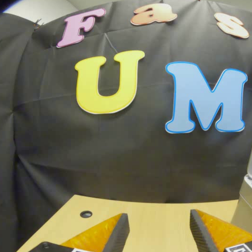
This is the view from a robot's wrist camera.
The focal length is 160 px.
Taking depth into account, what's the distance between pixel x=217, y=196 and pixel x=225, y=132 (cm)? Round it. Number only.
37
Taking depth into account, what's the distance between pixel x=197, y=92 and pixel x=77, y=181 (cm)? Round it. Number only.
73
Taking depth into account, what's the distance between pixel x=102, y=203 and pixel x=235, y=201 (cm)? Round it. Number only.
70
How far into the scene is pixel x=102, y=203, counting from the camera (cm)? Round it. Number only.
65
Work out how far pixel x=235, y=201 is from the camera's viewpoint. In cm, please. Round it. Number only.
55
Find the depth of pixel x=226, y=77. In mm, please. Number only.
532
